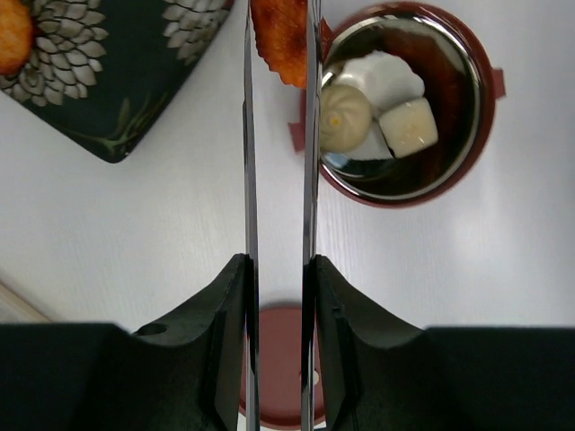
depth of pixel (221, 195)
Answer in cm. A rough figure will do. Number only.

35

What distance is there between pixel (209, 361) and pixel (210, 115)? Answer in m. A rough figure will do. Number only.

0.31

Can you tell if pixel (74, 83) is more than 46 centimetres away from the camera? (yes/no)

no

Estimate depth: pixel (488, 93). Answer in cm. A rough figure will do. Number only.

25

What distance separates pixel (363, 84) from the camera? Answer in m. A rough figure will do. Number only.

0.31

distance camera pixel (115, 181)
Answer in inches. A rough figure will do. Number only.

13

